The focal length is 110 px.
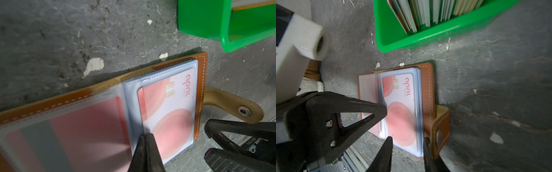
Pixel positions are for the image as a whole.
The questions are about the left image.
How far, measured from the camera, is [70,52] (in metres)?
0.063

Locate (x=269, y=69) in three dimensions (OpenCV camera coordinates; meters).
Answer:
(0.264, -0.029, 0.204)

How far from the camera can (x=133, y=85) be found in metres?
0.075

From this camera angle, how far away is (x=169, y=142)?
0.110 metres

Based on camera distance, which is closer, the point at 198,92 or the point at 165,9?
the point at 165,9

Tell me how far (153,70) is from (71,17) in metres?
0.056

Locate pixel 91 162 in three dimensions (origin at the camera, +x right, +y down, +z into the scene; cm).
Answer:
(-3.0, 4.7, 8.0)

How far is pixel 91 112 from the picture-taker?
0.228ft

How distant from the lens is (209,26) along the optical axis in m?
0.056

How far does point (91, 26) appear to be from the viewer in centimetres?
6.3

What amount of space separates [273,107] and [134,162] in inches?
18.78

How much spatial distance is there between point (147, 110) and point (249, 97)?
0.772ft

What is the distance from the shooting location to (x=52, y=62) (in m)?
0.061

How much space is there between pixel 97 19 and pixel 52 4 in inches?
0.78

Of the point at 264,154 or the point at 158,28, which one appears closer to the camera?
the point at 158,28

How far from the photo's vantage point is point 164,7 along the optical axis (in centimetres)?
7.5

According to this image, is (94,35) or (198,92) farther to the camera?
(198,92)
